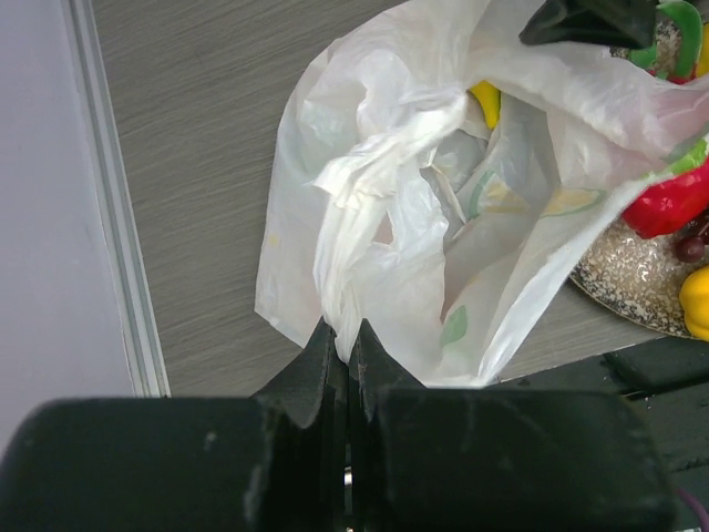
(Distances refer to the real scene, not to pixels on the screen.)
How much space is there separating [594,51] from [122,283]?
0.485 m

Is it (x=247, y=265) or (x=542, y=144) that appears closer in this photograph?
(x=542, y=144)

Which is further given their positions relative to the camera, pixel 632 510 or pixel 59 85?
pixel 59 85

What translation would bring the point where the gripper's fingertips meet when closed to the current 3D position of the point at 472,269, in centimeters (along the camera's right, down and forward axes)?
(10.6, -1.7, 23.3)

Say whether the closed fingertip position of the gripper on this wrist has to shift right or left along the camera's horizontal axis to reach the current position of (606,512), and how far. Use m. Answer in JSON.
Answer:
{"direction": "right", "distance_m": 0.020}

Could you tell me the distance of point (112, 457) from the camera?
3.2 centimetres

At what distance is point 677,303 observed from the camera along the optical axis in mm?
353

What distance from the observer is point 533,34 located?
0.274m

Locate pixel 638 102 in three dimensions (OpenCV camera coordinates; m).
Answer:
(0.174, -0.102, 0.264)

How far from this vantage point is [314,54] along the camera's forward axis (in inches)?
17.90

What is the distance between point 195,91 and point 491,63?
1.053 feet

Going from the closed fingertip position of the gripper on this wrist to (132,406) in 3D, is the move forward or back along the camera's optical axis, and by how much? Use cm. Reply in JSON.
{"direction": "back", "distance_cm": 11.5}

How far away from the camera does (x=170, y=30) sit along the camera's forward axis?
1.611 ft

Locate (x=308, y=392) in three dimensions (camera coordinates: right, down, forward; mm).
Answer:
(-9, 24, 82)

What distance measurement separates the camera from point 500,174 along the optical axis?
372 mm

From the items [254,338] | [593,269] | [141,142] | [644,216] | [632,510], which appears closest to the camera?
[632,510]

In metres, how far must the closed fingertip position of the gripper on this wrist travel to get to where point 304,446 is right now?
0.102

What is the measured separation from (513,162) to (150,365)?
1.320 feet

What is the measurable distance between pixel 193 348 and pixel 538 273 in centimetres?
34.0

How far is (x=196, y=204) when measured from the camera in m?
0.455

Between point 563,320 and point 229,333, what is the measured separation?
0.311m

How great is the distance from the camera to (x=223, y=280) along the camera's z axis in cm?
43.9

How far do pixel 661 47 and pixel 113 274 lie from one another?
1.917 ft

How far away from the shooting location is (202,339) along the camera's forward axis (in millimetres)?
435

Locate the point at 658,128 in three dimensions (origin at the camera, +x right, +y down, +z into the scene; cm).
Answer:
(18.2, -8.4, 25.8)

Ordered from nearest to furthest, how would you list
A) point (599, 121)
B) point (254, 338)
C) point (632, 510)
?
point (632, 510) < point (599, 121) < point (254, 338)

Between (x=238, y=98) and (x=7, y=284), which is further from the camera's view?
(x=238, y=98)
